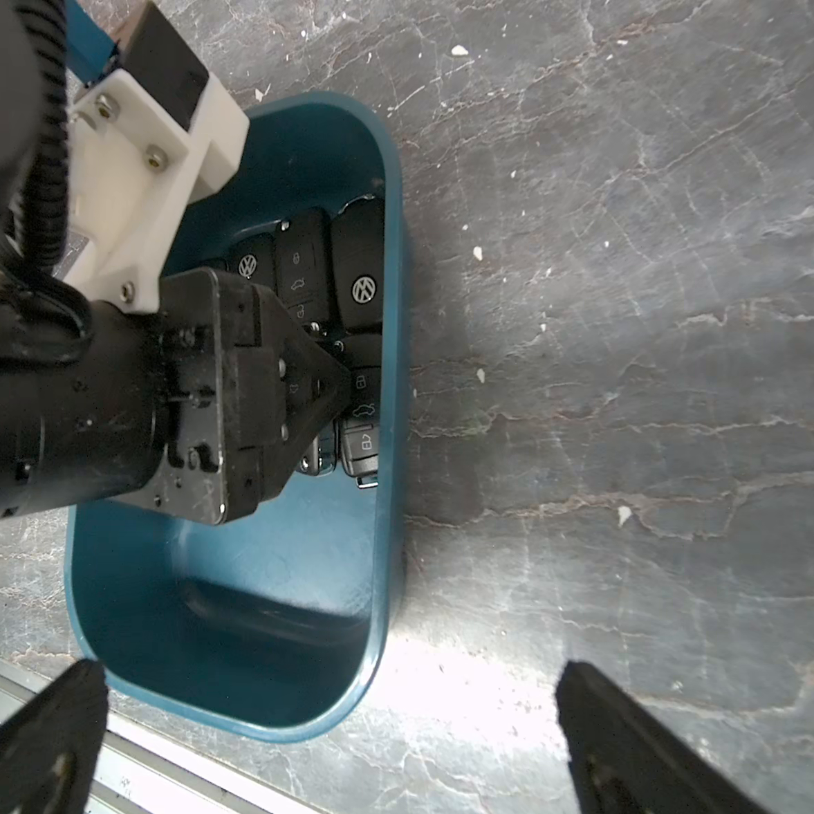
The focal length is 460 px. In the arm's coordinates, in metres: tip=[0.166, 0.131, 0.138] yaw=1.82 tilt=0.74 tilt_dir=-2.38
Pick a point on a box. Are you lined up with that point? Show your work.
Box: pixel (229, 597)
Where the gripper would land, going straight down: (459, 578)
Error right in the image ≈ -0.125 m
Error up in the image ≈ -0.018 m
Image right, in the arm's axes = (cos(yaw), sin(yaw)) = (cos(1.82), sin(1.82)) = (-0.247, 0.969)
Image up, in the arm's axes = (-sin(yaw), cos(yaw)) = (-0.969, -0.247)
Move = error right × image right + error up × image up = -0.125 × (-0.247, 0.969) + (-0.018) × (-0.969, -0.247) = (0.048, -0.117) m
New position = tip + move = (0.166, 0.131) + (0.048, -0.117) = (0.214, 0.014) m
Distance to move = √(0.048² + (-0.117)²) = 0.126 m
Lined up (within 0.02 m)? 0.126 ≥ 0.02, so no
